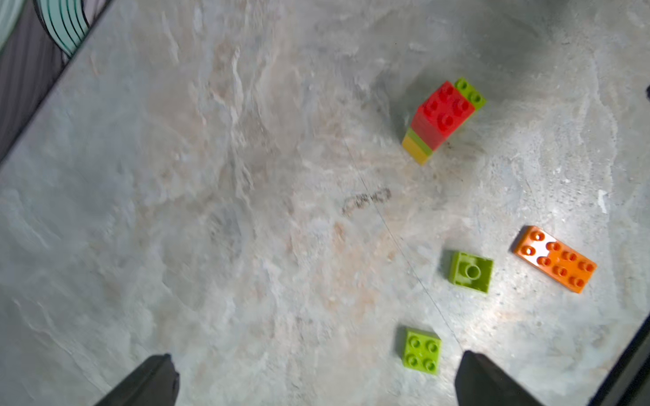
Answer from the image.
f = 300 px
Let me know whether the spot at pixel (21, 352) is farther from the camera than 700 millimetres.
no
Guess how far the spot at pixel (241, 106) is from the lens. In mm, please. Tell me briefly.
364 millimetres.
How far is the spot at pixel (644, 260) from me, looking through this camera? In mm, please. Tell me briefly.
Roughly 299 millimetres.
Compute the depth of the spot at pixel (70, 141) in camera coordinates. In mm, please. Tell me briefly.
It's roughly 391 millimetres from the lens.
